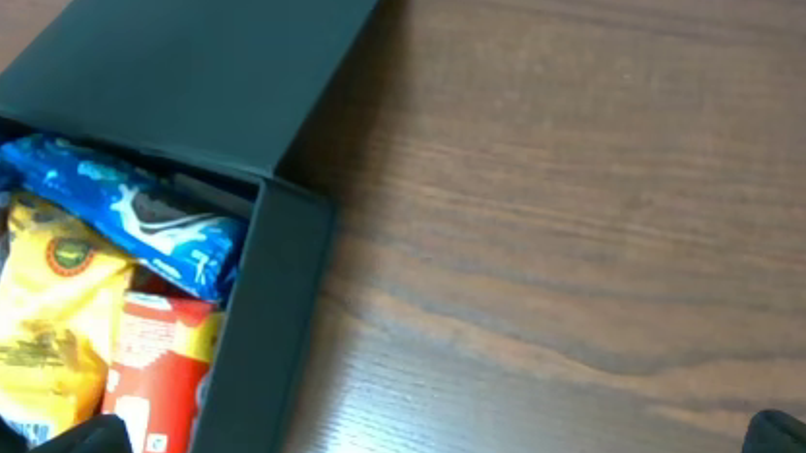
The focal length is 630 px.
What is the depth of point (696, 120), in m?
0.317
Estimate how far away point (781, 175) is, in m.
0.302
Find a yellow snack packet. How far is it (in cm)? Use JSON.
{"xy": [43, 337], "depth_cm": 33.7}
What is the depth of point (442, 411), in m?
0.336
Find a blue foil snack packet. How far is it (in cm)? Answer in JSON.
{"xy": [159, 225], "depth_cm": 30.8}
